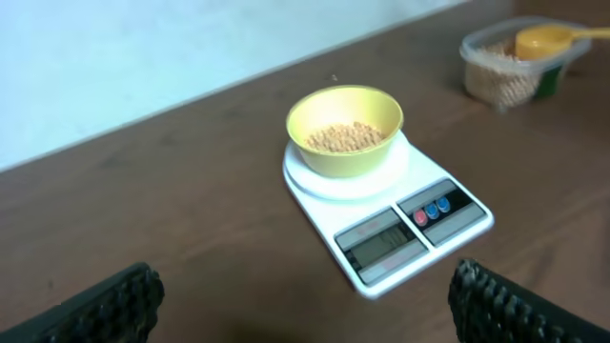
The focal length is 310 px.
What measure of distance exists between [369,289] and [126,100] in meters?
0.498

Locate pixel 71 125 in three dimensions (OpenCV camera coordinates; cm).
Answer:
(-38.5, -7.6, 50.2)

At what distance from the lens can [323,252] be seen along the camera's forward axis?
11.90 inches

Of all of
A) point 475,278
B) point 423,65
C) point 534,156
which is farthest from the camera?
point 423,65

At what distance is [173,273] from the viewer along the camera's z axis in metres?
0.306

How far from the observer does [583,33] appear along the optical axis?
1.310 feet

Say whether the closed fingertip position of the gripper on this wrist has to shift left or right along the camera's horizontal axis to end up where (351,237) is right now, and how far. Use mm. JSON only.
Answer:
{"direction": "right", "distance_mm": 41}

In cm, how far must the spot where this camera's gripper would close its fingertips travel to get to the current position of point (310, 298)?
19.1

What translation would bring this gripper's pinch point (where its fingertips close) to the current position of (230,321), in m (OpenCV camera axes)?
(-0.065, 0.095, 0.169)

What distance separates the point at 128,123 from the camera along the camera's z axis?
0.543 metres

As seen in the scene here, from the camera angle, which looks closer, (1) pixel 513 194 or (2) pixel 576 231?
(2) pixel 576 231

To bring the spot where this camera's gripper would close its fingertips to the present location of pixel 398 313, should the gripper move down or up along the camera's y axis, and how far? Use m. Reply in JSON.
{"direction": "down", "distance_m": 0.082}

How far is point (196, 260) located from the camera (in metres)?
0.314

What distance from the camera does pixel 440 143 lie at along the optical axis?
399 mm

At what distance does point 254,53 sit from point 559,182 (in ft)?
1.685

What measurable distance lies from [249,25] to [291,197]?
365mm

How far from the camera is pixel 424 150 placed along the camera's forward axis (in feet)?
1.290

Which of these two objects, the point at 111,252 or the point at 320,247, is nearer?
the point at 320,247

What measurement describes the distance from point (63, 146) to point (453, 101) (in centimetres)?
63.3

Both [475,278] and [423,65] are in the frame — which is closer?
[475,278]

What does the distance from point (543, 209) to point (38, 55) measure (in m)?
0.663

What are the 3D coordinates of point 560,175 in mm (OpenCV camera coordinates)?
(278, 4, 335)

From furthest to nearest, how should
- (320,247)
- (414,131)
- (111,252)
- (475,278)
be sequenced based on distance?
(414,131), (111,252), (320,247), (475,278)

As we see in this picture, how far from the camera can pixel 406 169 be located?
13.15 inches

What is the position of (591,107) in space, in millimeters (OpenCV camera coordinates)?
(385, -88, 416)

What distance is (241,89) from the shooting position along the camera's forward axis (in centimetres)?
58.6

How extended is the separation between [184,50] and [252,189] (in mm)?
308
